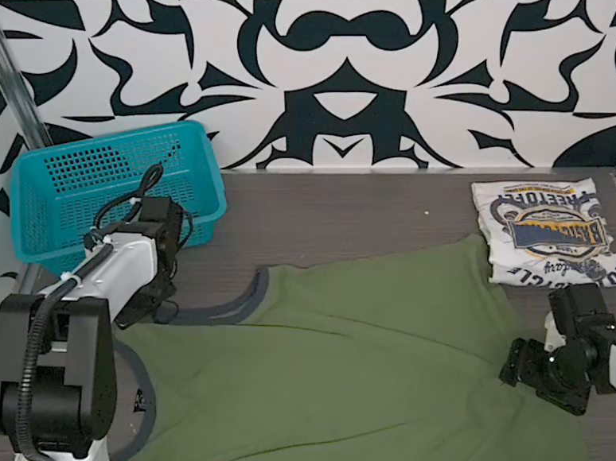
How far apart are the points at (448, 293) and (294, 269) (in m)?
0.272
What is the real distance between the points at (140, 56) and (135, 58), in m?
0.013
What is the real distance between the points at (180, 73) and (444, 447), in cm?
77.6
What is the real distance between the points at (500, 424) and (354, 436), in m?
0.217
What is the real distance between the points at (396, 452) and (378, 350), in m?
0.167
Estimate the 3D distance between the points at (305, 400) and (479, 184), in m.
0.550
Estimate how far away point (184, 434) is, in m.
0.881
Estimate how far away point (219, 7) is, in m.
1.013
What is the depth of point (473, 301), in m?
1.033
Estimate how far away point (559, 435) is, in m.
0.883
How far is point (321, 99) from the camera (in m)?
1.159
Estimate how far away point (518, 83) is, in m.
1.138
